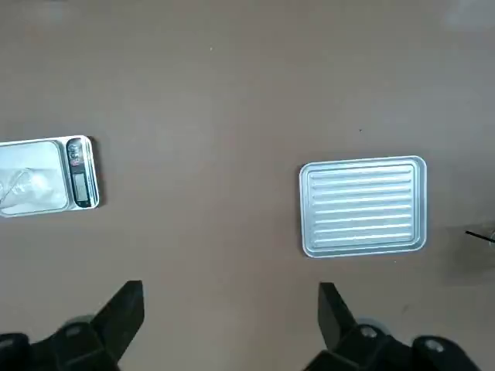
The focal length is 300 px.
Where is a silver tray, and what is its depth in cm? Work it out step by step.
Location: (363, 206)
Endpoints: (301, 211), (426, 202)
Size in the image = sqrt((426 - 301)^2 + (211 - 202)^2) = 125 px
Actual size: about 25.7 cm
Distance = focal length * actual size / size in the image = 300 * 25.7 / 125 = 61.7 cm
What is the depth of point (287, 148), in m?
0.61
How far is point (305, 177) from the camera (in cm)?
60.1
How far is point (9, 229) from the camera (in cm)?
63.1
